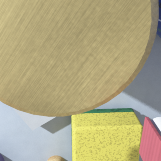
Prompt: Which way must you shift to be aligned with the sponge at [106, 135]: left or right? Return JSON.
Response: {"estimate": "right"}

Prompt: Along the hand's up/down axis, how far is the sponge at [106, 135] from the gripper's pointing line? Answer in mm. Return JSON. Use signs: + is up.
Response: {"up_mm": -51}

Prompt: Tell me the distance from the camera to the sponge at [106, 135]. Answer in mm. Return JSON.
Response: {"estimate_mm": 192}

